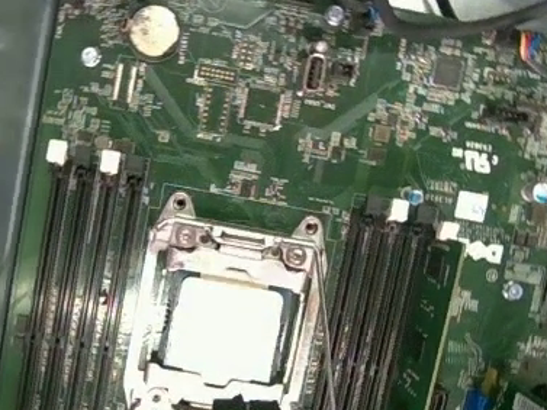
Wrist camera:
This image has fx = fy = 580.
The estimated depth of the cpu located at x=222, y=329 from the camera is 0.240 m.
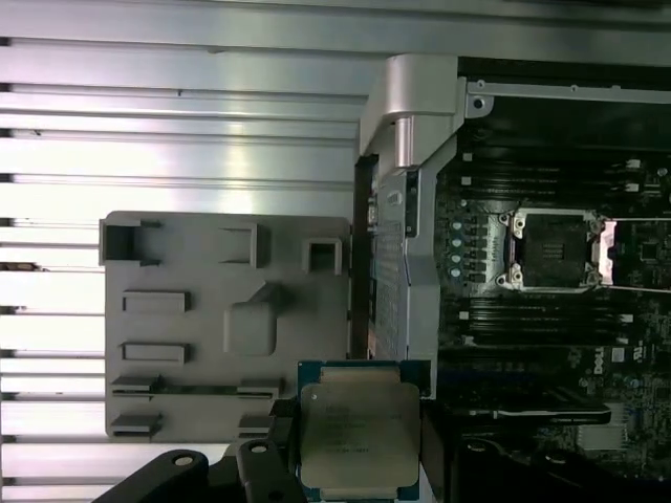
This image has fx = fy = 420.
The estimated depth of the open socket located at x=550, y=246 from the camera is 0.372 m.
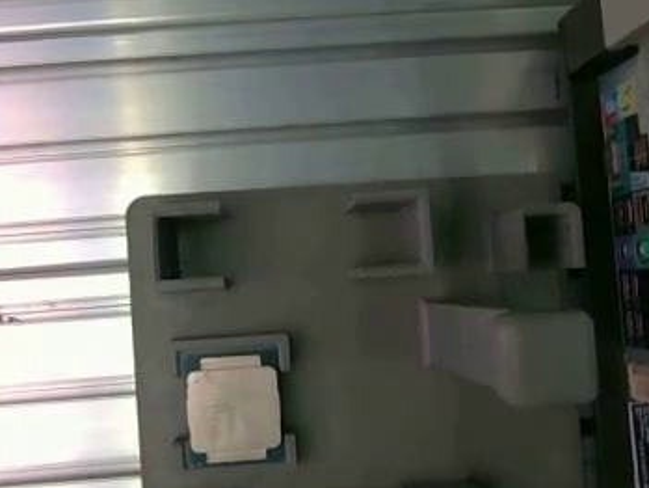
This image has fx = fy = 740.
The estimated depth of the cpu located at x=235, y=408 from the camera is 0.341 m.
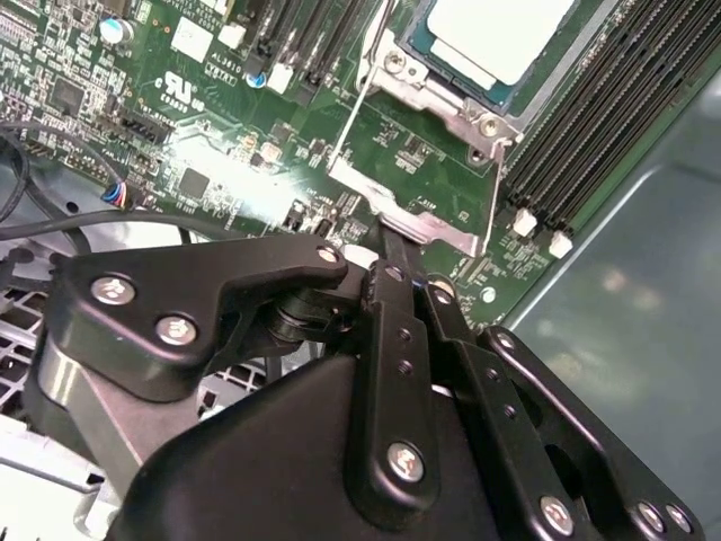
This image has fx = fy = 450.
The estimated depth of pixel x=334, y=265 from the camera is 0.115 m.
